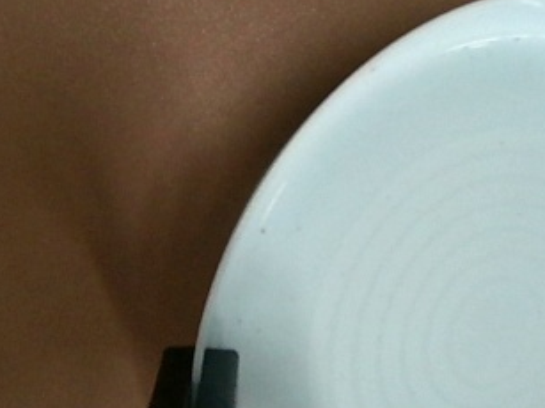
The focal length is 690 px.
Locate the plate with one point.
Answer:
(512, 284)

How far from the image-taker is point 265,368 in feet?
0.56

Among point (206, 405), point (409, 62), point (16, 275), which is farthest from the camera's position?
point (16, 275)

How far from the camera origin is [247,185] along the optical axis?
7.37 inches

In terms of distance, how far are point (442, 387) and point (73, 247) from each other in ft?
0.35

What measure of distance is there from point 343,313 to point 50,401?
3.25 inches

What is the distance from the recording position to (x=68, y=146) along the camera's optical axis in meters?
0.17

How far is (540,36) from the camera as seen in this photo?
0.17 metres

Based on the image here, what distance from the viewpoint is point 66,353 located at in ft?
0.61

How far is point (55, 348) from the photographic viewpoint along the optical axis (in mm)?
185

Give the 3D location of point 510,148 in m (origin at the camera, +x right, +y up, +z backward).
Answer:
(0.061, 0.015, -0.178)

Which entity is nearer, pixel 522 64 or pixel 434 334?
pixel 522 64

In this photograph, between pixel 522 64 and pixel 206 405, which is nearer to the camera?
pixel 206 405

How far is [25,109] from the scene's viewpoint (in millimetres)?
171

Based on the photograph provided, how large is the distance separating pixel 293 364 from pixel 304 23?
0.290 ft

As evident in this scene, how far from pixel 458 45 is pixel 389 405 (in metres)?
0.10

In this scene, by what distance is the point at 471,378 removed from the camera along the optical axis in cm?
19.8

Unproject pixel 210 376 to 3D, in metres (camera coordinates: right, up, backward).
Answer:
(-0.013, -0.036, -0.147)
